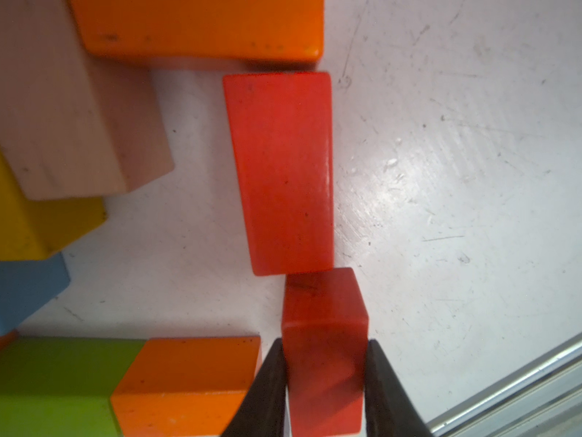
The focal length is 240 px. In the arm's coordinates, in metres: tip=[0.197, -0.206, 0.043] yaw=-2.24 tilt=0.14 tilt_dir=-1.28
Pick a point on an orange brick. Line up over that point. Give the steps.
Orange brick: at (147, 32)
Where the gripper would land: (322, 352)
Gap right in the picture ≈ -0.043 m
Gap up in the picture ≈ 0.099 m
Picture right, in the arm's axes = (cos(yaw), sin(yaw)) = (cos(-2.24), sin(-2.24)) = (-0.620, -0.784)
Picture up, in the arm's axes = (-sin(yaw), cos(yaw)) = (0.784, -0.620)
Move = gap right × picture right + gap up × picture up = -0.043 × (-0.620, -0.784) + 0.099 × (0.784, -0.620) = (0.104, -0.028) m
Goal = tip + move = (0.197, -0.206) + (0.104, -0.028) = (0.301, -0.234) m
Length of the move = √(0.104² + (-0.028)²) = 0.108 m
Lined up already (within 0.02 m)? 0.108 ≥ 0.02, so no
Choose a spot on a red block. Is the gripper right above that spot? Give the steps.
Red block: at (278, 106)
Where the gripper would land: (322, 352)
Gap right in the picture ≈ -0.012 m
Gap up in the picture ≈ 0.083 m
Picture right, in the arm's axes = (cos(yaw), sin(yaw)) = (cos(-2.24), sin(-2.24)) = (-0.620, -0.784)
Picture up, in the arm's axes = (-sin(yaw), cos(yaw)) = (0.784, -0.620)
Move = gap right × picture right + gap up × picture up = -0.012 × (-0.620, -0.784) + 0.083 × (0.784, -0.620) = (0.073, -0.042) m
Goal = tip + move = (0.197, -0.206) + (0.073, -0.042) = (0.270, -0.248) m
Length of the move = √(0.073² + (-0.042)²) = 0.084 m
Lined up (within 0.02 m)? 0.084 ≥ 0.02, so no
